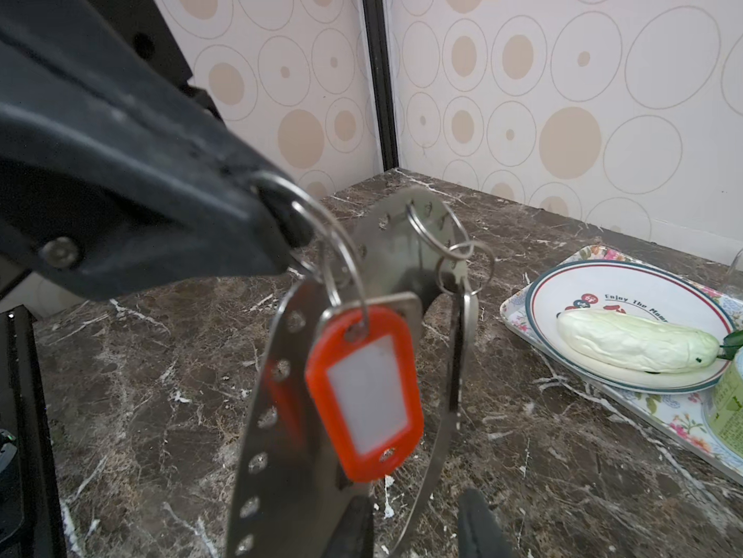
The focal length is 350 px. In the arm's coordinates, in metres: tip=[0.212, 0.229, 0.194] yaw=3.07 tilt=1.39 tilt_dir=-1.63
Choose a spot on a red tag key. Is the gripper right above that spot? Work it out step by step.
Red tag key: pixel (368, 393)
Spot straight below the gripper: (416, 513)
Offset right in the image ~ -0.006 m
Offset up in the image ~ -0.001 m
Image right, in the arm's axes = (cos(yaw), sin(yaw)) = (cos(3.07), sin(3.07)) = (-0.997, 0.072)
Image up, in the arm's axes = (-sin(yaw), cos(yaw)) = (-0.072, -0.997)
Move = offset right * image right + offset up * image up = -0.006 * (-0.997, 0.072) + (-0.001) * (-0.072, -0.997) = (0.006, 0.001) m
Target = tip + move = (0.212, 0.229) + (0.006, 0.001) = (0.218, 0.230) m
Length of the move = sqrt(0.006**2 + 0.001**2) = 0.006 m
Lined up (within 0.02 m)? 0.006 < 0.02, so yes
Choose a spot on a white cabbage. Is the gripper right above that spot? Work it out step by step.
White cabbage: pixel (636, 340)
Spot straight below the gripper: (416, 513)
Offset right in the image ~ 0.188 m
Offset up in the image ~ 0.196 m
Image right, in the arm's axes = (cos(yaw), sin(yaw)) = (cos(3.07), sin(3.07)) = (-0.997, 0.072)
Image up, in the arm's axes = (-sin(yaw), cos(yaw)) = (-0.072, -0.997)
Move = offset right * image right + offset up * image up = 0.188 * (-0.997, 0.072) + 0.196 * (-0.072, -0.997) = (-0.202, -0.182) m
Target = tip + move = (0.212, 0.229) + (-0.202, -0.182) = (0.010, 0.047) m
Length of the move = sqrt((-0.202)**2 + (-0.182)**2) = 0.272 m
Lined up (within 0.02 m)? 0.272 >= 0.02, so no
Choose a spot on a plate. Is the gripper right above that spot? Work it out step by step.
Plate: pixel (620, 284)
Spot straight below the gripper: (416, 513)
Offset right in the image ~ 0.236 m
Offset up in the image ~ 0.320 m
Image right, in the arm's axes = (cos(yaw), sin(yaw)) = (cos(3.07), sin(3.07)) = (-0.997, 0.072)
Image up, in the arm's axes = (-sin(yaw), cos(yaw)) = (-0.072, -0.997)
Move = offset right * image right + offset up * image up = 0.236 * (-0.997, 0.072) + 0.320 * (-0.072, -0.997) = (-0.258, -0.302) m
Target = tip + move = (0.212, 0.229) + (-0.258, -0.302) = (-0.046, -0.073) m
Length of the move = sqrt((-0.258)**2 + (-0.302)**2) = 0.397 m
Lined up (within 0.02 m)? 0.397 >= 0.02, so no
